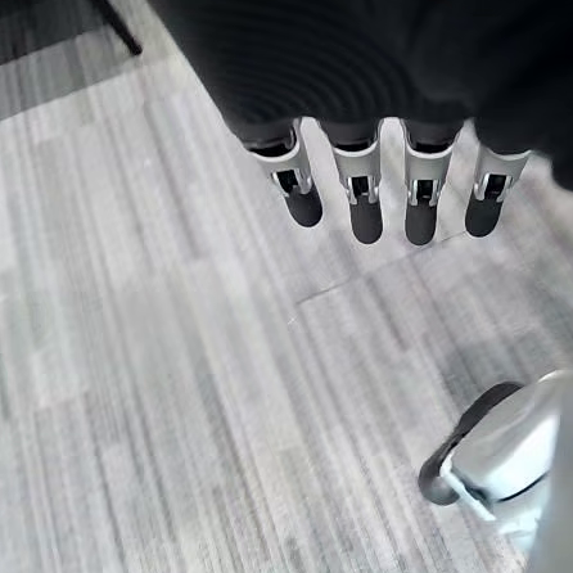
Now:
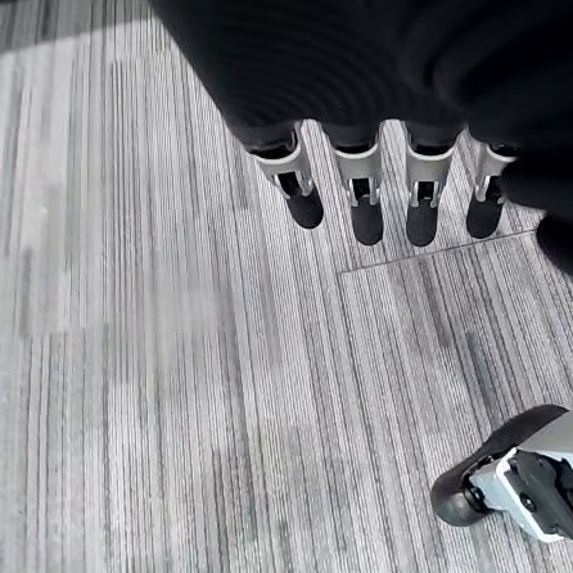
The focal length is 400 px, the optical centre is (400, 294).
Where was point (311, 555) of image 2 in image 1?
[322, 562]
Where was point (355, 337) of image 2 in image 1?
[324, 358]
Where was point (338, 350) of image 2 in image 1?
[311, 373]
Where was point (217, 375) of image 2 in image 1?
[203, 418]
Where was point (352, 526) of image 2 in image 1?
[354, 526]
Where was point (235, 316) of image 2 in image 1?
[209, 361]
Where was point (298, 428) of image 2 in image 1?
[288, 451]
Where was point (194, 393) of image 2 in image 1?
[184, 439]
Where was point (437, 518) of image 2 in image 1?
[428, 502]
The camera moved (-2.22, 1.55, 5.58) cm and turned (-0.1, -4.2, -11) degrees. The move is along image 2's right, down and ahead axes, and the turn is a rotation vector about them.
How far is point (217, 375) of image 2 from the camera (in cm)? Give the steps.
Match in image 1: (203, 418)
Lens distortion: small
Without the rotation = (203, 418) rotated by (0.1, 4.2, 11) degrees = (219, 377)
Disparity in x = 219 - 217 = 2 px, too small to triangulate
Estimated depth ≈ 51.1 cm
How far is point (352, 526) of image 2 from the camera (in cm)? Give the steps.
Match in image 1: (354, 526)
Lens distortion: small
Without the rotation = (354, 526) rotated by (0.1, 4.2, 11) degrees = (341, 513)
Disparity in y = 513 - 526 = -13 px
Pixels from centre = 513 - 294 = 219 px
Depth = (focal length × move down - pixels from centre × move ahead) / disparity = (400 × 1.55 - 219 × 5.58) / (-13) = (620 - 1222.02) / (-13) = -602.02 / (-13) = 46.3 cm
